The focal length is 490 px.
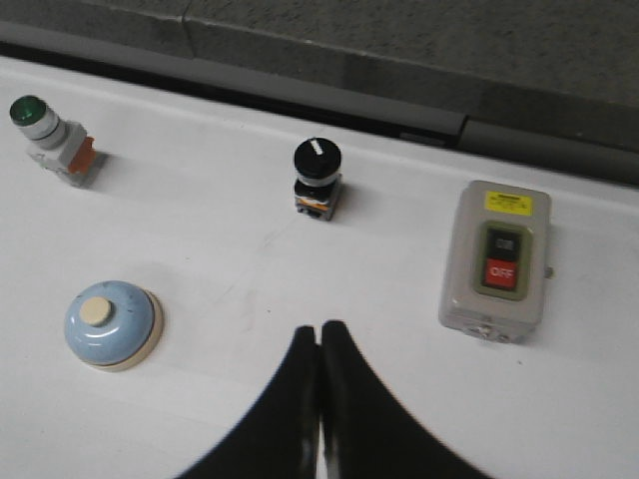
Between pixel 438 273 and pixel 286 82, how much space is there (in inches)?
7.90

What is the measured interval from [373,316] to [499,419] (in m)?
0.106

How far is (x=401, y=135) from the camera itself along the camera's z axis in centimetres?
43.4

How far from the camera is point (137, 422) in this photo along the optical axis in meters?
0.334

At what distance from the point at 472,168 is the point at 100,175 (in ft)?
1.031

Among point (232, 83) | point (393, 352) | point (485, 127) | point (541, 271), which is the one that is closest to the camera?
point (541, 271)

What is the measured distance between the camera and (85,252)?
38.9 cm

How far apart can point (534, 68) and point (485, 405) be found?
231 millimetres

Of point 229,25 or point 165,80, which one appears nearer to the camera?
point 229,25

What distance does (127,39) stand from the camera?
39.7 cm

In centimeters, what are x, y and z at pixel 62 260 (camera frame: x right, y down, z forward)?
(-19.8, 2.6, 38.6)

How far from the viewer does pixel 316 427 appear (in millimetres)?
76

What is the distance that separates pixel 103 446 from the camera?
0.328 m

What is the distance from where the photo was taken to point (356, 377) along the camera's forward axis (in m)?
0.086

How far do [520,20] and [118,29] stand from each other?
0.304m

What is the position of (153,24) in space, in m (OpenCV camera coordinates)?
(-0.123, -0.153, 0.374)

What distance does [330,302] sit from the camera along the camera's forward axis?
1.208 ft

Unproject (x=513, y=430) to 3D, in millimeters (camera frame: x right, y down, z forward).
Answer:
(130, 133, 327)

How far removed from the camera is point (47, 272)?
15.03 inches

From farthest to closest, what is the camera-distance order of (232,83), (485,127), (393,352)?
(232,83) > (485,127) > (393,352)

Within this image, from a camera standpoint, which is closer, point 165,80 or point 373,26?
point 373,26

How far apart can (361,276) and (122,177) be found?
0.718ft

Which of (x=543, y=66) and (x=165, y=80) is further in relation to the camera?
(x=165, y=80)
